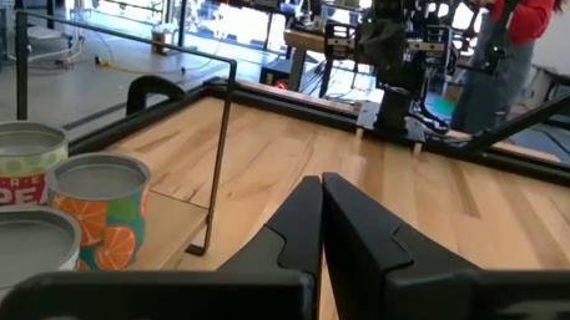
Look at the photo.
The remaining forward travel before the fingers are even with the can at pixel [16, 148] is 16 centimetres.
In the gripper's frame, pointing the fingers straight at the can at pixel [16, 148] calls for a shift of 20 centimetres to the left and 6 centimetres down.
